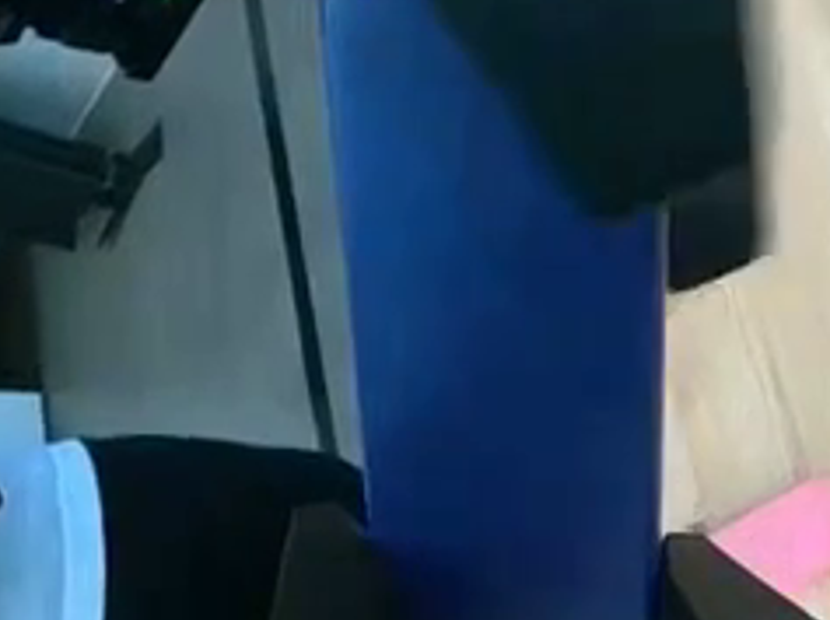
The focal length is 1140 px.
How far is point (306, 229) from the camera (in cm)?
244.8
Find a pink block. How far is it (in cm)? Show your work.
Position in the image: (793, 541)
Edges: (772, 500), (812, 582)
Size in pixels = sqrt((812 - 772)^2 + (582 - 500)^2) = 91 px
True size: about 2.7 cm
Distance from the camera = focal length * true size / size in pixels = 1140 * 2.7 / 91 = 33.8 cm
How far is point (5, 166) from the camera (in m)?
3.229
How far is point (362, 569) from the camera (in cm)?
9.7
